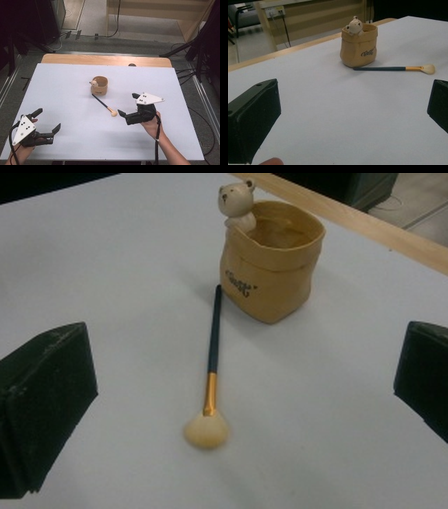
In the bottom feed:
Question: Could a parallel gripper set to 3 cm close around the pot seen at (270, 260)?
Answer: no

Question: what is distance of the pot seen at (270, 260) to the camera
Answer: Roughly 22.1 cm from the viewpoint.

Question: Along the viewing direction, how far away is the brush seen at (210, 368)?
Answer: Estimated at 23.4 cm.

